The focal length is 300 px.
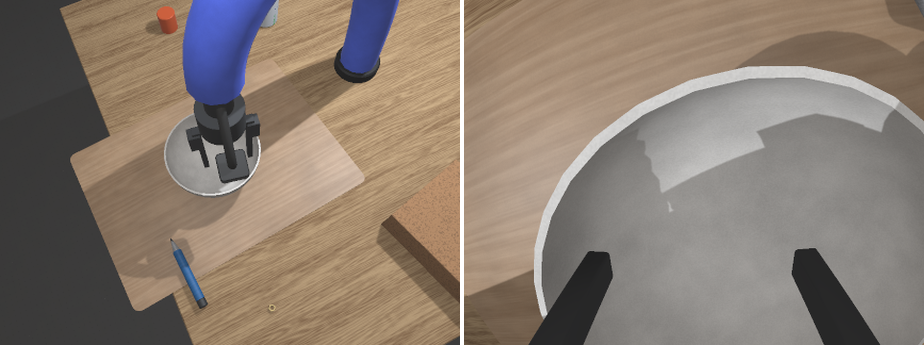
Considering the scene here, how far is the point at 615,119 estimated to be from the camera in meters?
0.144

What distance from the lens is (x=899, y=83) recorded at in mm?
132

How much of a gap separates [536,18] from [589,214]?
11.0cm

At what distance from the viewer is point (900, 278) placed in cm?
11.7

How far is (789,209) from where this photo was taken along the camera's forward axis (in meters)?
0.148

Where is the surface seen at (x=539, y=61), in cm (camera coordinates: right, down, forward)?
(-8.2, -5.8, 13.7)

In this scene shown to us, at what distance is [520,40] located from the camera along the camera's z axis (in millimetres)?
134

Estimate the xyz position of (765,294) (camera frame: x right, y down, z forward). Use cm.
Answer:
(4.1, 7.0, 16.1)

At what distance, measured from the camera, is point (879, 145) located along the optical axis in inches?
3.97

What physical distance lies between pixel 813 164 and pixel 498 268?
8.24 inches

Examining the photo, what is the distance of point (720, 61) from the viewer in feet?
0.442

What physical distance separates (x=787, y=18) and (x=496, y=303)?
10.65 inches

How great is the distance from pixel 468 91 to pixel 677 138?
137 mm

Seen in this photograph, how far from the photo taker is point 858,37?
12.8cm

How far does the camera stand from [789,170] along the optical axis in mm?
140

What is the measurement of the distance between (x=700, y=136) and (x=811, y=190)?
65 mm

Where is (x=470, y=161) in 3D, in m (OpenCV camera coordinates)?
(-0.141, -0.007, 0.153)
